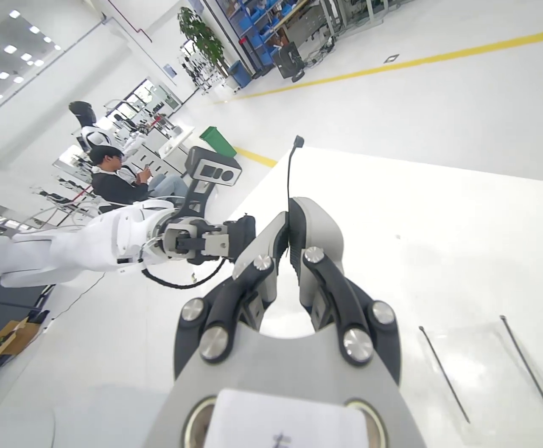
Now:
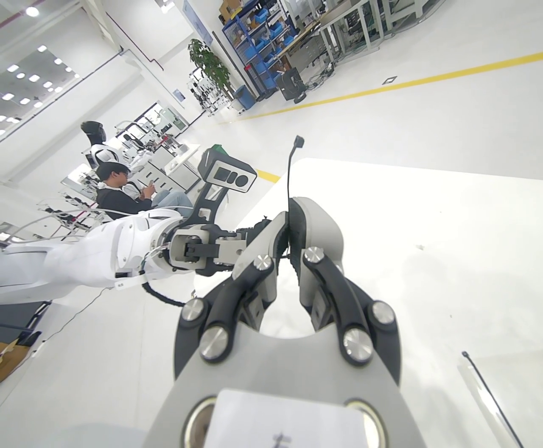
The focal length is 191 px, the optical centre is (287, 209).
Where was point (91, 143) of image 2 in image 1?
[81, 125]
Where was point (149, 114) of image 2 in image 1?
[139, 92]
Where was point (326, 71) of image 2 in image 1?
[326, 46]
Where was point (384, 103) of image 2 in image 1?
[385, 84]
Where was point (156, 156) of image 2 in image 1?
[150, 138]
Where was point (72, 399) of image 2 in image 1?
[83, 370]
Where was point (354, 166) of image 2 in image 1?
[345, 156]
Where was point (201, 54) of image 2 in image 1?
[192, 25]
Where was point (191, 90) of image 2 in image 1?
[183, 65]
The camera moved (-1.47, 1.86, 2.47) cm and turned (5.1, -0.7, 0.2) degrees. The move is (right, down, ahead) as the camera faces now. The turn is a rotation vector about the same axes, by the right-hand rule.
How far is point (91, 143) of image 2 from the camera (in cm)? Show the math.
In image 1: (81, 125)
Lens distortion: small
With the camera's turn undone = (81, 125) rotated by (-5.1, 0.7, -0.2) degrees = (92, 146)
Parallax in y = 146 - 143 = 3 px, too small to triangulate
Estimated depth ≈ 204.4 cm
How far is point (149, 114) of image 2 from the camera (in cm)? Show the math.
In image 1: (139, 92)
Lens distortion: small
With the camera's turn undone = (139, 92) rotated by (-5.1, 0.7, -0.2) degrees = (149, 116)
Parallax in y = 116 - 114 = 2 px, too small to triangulate
Estimated depth ≈ 472.5 cm
